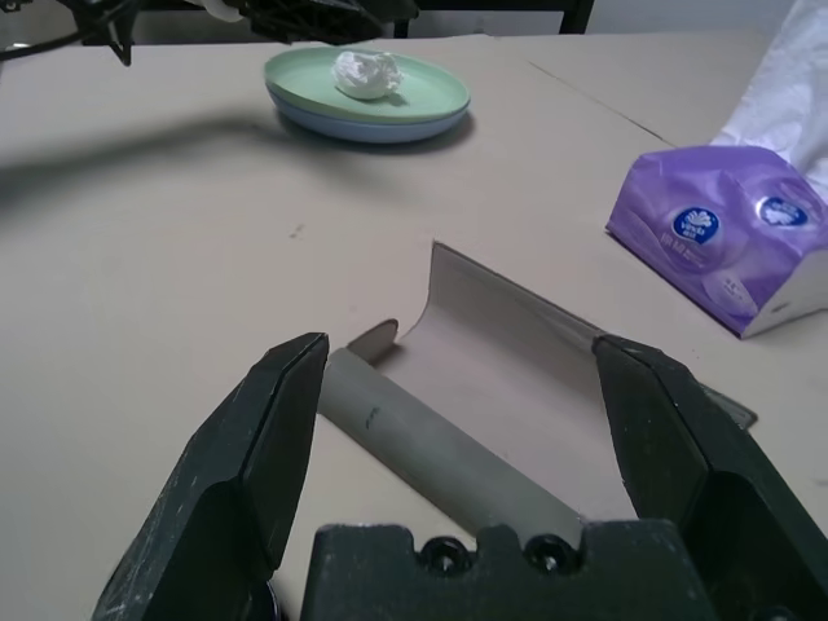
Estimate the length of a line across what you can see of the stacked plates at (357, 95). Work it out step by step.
Actual size ≈ 16.9 cm
Edge pixels: (266, 85), (467, 108)
Apparent size = √((467 − 266)² + (108 − 85)²) = 202 px
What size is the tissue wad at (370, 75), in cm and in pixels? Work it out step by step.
Actual size ≈ 6.0 cm
Edge pixels: (334, 75), (400, 75)
Apparent size = 400 − 334 = 66 px
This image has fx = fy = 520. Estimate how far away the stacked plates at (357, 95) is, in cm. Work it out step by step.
Depth = focal length × actual size / apparent size = 520 × 16.9 / 202 = 43.5 cm
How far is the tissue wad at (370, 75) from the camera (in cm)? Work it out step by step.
Depth = focal length × actual size / apparent size = 520 × 6.0 / 66 = 47.3 cm
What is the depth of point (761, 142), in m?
0.301
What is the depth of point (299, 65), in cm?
49.8
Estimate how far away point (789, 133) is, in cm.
29.1
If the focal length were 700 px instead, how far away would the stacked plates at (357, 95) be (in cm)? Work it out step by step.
Depth = focal length × actual size / apparent size = 700 × 16.9 / 202 = 58.6 cm
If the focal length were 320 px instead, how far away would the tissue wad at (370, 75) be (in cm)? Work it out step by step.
Depth = focal length × actual size / apparent size = 320 × 6.0 / 66 = 29.1 cm
